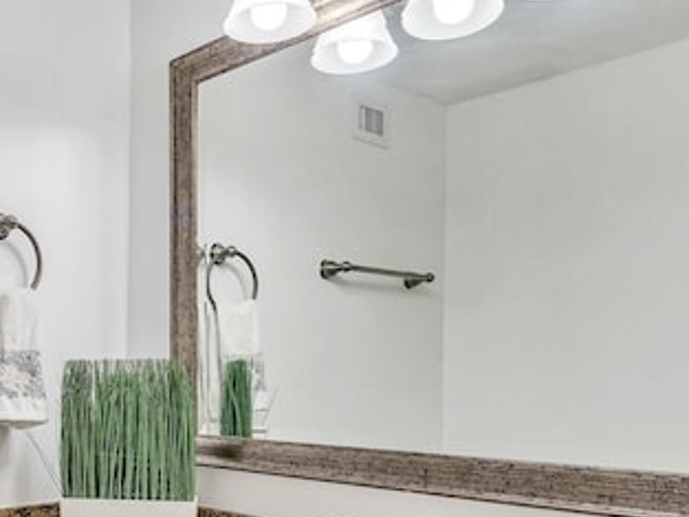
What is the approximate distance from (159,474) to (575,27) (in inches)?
45.6

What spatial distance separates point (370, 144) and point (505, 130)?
0.32 meters

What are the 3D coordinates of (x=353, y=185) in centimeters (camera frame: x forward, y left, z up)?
(164, -2, 14)

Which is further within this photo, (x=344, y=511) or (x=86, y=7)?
(x=86, y=7)

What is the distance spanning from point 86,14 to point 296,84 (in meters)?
0.72

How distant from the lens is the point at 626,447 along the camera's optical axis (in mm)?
1142

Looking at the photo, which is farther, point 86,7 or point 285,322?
point 86,7

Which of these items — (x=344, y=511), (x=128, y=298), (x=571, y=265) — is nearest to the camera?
(x=571, y=265)

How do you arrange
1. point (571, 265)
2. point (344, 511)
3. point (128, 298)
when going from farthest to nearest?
point (128, 298) → point (344, 511) → point (571, 265)

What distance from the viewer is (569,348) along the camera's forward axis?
1.25 meters

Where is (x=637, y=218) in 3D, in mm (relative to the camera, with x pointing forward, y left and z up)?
(1194, -427, 56)

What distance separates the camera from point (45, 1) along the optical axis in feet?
6.85

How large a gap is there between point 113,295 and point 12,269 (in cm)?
26

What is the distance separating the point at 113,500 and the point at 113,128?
0.96 metres

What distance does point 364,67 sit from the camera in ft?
5.36

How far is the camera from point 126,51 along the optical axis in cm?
222

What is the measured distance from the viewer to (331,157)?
169 centimetres

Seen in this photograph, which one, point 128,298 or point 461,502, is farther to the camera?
point 128,298

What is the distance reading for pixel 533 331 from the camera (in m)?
1.30

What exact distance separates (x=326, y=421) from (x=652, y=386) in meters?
0.68

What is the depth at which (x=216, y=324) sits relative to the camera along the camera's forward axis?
1.86 m

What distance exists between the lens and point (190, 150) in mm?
1979

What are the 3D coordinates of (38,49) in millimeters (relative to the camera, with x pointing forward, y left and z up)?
(2062, 725, 489)
